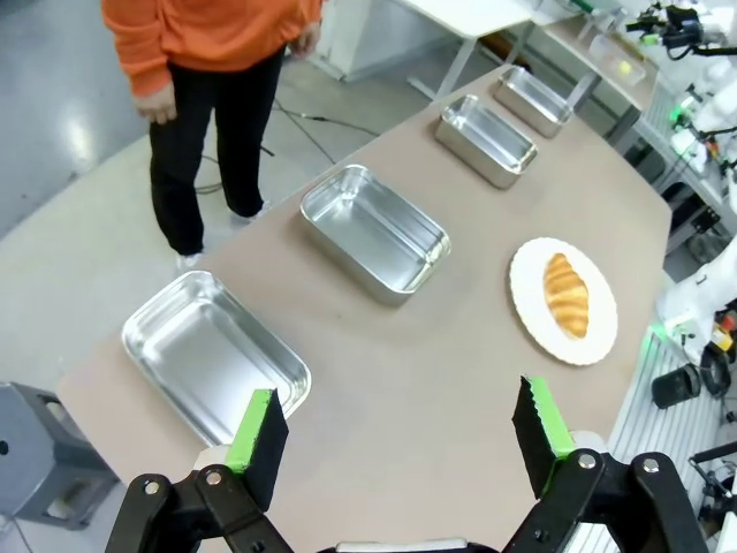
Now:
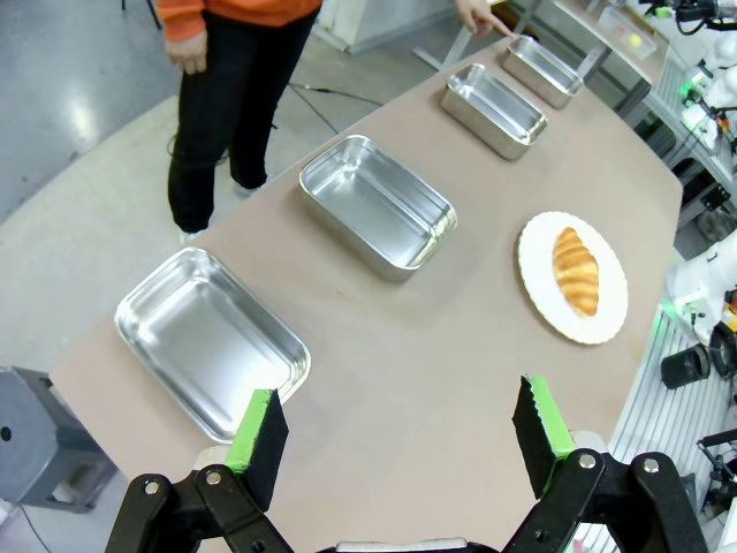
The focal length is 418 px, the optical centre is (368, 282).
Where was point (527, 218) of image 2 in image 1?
[519, 244]
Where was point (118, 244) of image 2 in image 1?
[115, 266]
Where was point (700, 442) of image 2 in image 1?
[692, 459]
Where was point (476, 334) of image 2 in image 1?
[469, 356]
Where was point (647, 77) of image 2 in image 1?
[637, 104]
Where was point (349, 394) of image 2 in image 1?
[347, 413]
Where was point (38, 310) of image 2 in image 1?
[35, 328]
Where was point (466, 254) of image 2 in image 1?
[460, 279]
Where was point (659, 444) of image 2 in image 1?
hidden
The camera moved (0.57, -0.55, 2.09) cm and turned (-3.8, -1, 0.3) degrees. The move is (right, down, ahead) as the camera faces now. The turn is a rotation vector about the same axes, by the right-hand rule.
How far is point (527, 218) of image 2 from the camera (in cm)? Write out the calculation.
Match in image 1: (519, 244)
Lens distortion: too large to triangulate
Depth ≈ 62.9 cm
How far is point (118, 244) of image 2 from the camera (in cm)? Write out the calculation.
Match in image 1: (115, 266)
Lens distortion: too large to triangulate
Depth ≈ 133.8 cm
